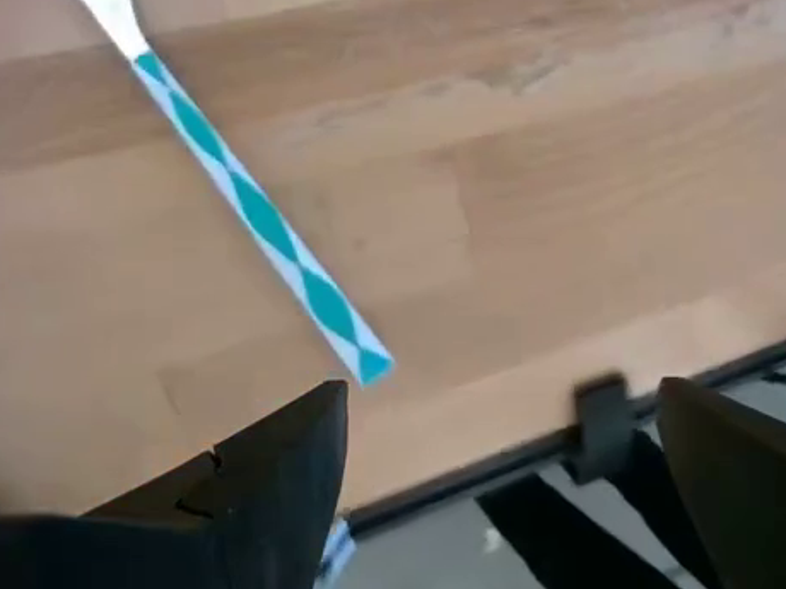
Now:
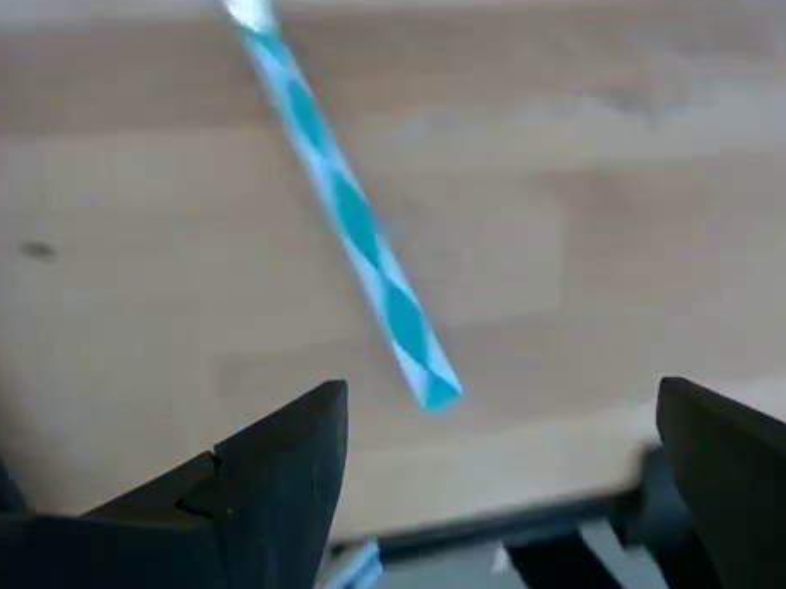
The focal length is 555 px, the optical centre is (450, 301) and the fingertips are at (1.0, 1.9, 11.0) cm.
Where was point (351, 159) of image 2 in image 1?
[247, 163]
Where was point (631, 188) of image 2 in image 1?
[515, 155]
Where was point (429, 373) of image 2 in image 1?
[361, 350]
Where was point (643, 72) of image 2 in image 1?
[504, 49]
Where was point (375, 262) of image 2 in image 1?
[292, 256]
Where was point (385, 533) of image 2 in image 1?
[357, 504]
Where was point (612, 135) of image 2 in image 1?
[488, 109]
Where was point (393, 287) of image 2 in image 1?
[313, 277]
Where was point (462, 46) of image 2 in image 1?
[333, 48]
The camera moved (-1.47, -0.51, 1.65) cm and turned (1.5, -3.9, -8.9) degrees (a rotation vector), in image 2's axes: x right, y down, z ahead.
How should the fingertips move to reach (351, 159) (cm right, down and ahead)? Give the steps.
In image 1: (247, 163)
Lens distortion: small
Corrected for the turn = (247, 163) rotated by (-1.5, 3.9, 8.9) degrees = (312, 155)
Parallax in x = 312 - 351 = -39 px
Pixels from centre = 312 - 450 = -138 px
Depth = (focal length * move right - pixels from centre * move ahead) / parallax = (555 * (-1.47) - (-138) * 1.65) / (-39) = (-815.85 - (-227.7)) / (-39) = -588.15 / (-39) = 15.1 cm
Right of the camera = (x - centre x) * depth / focal length = (351 - 450) * 15.1 / 555 = -2.7 cm
Down from the camera = (y - centre y) * depth / focal length = (159 - 301) * 15.1 / 555 = -3.9 cm
Offset = (right, down, depth) - fingertips = (-2.7, -3.9, 15.1) - (1.0, 1.9, 11.0) = (-3.7, -5.8, 4.1) cm
Between the fingers? no
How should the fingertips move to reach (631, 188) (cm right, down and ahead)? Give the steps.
In image 1: (515, 155)
Lens distortion: small
Corrected for the turn = (515, 155) rotated by (-1.5, 3.9, 8.9) degrees = (574, 184)
Parallax in x = 574 - 631 = -57 px
Pixels from centre = 574 - 450 = 124 px
Depth = (focal length * move right - pixels from centre * move ahead) / parallax = (555 * (-1.47) - 124 * 1.65) / (-57) = (-815.85 - 204.6) / (-57) = -1020.45 / (-57) = 17.9 cm
Right of the camera = (x - centre x) * depth / focal length = (631 - 450) * 17.9 / 555 = 5.8 cm
Down from the camera = (y - centre y) * depth / focal length = (188 - 301) * 17.9 / 555 = -3.6 cm
Offset = (right, down, depth) - fingertips = (5.8, -3.6, 17.9) - (1.0, 1.9, 11.0) = (4.8, -5.5, 6.9) cm
Between the fingers? no
